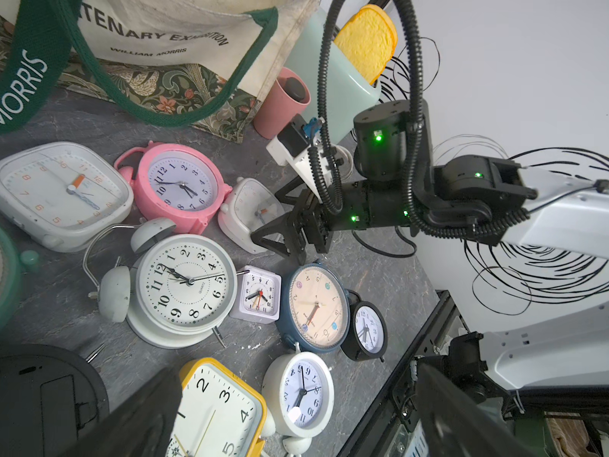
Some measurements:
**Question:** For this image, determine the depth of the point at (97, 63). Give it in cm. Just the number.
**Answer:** 23

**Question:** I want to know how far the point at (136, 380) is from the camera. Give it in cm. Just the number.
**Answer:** 25

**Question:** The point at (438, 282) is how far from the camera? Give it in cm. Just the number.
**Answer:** 75

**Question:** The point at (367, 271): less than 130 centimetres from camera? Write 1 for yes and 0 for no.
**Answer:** 1

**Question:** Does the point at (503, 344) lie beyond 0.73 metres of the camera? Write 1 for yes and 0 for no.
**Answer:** 0

